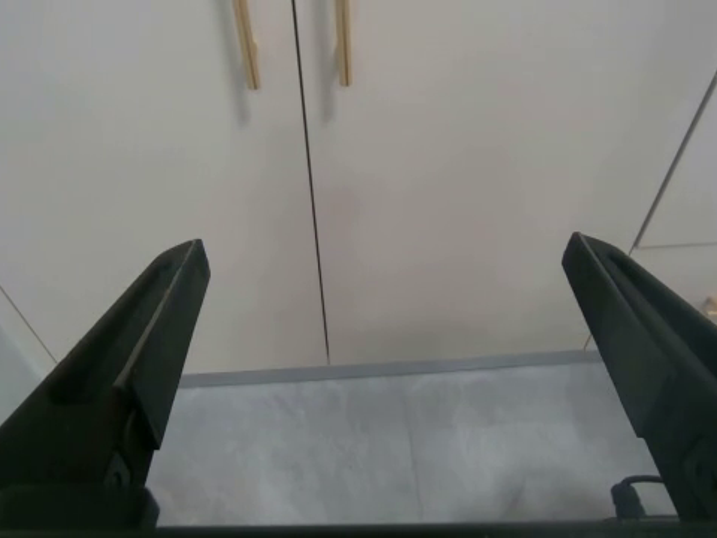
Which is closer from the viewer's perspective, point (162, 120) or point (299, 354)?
point (162, 120)

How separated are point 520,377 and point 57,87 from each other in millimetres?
771

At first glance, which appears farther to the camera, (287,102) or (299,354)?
(299,354)

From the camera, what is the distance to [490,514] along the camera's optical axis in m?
0.68

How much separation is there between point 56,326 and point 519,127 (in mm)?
608

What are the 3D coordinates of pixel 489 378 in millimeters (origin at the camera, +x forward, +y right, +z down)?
(834, 224, 189)

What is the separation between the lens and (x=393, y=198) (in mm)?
531

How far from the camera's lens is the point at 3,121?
432 millimetres

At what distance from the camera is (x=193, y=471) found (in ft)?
2.36

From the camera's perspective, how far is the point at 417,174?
0.51 m

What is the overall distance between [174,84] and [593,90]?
39.1cm

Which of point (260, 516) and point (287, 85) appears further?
point (260, 516)

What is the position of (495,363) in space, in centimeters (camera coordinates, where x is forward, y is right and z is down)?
(84.1, 23.6, 16.4)

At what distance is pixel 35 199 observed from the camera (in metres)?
0.49

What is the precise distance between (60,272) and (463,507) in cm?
61.1

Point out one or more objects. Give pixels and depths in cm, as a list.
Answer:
- double cabinet doors (309, 178): 50.9 cm

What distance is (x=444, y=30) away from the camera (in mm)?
416

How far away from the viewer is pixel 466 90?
455 mm
